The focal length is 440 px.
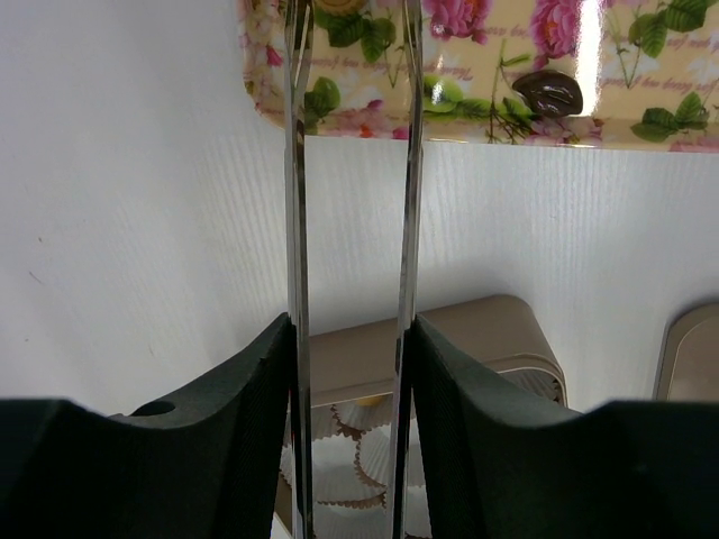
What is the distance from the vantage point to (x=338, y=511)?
0.32 m

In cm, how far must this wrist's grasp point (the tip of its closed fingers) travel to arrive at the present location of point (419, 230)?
10.6

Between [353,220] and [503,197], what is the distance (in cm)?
8.0

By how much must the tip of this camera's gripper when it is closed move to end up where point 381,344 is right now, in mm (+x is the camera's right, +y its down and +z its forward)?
(15, 23, 104)

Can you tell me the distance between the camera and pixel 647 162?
0.706ft

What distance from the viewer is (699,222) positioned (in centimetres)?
22.9

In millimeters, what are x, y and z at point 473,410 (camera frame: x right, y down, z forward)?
(18, 22, 71)

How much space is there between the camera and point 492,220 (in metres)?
0.23

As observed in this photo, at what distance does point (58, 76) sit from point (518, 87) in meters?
0.22

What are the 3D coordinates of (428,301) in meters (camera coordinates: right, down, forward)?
(0.040, 0.018, 0.263)

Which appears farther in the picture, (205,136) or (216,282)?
(216,282)

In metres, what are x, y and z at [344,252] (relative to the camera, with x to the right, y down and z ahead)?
(-0.009, -0.011, 0.249)

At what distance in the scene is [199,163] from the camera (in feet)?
0.75

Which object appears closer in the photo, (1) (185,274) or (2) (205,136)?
(2) (205,136)

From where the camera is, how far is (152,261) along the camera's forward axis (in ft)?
0.85

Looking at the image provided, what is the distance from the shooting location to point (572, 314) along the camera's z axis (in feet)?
0.86

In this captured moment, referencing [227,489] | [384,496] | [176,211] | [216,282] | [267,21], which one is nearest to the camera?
[227,489]

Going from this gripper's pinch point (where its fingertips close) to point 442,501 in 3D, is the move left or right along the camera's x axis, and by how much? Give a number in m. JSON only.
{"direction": "right", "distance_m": 0.019}

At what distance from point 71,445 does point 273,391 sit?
0.07 metres

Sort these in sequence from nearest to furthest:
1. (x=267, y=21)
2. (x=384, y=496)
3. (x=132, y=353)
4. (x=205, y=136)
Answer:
(x=267, y=21), (x=205, y=136), (x=132, y=353), (x=384, y=496)

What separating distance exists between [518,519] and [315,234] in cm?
20.2

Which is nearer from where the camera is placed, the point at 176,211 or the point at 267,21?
the point at 267,21

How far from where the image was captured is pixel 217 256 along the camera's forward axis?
255 mm

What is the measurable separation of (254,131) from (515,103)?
0.411 ft

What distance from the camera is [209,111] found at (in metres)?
0.21

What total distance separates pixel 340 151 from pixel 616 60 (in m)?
0.13

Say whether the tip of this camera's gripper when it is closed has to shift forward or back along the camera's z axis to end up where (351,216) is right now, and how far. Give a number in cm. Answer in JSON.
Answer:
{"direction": "forward", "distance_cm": 8.9}
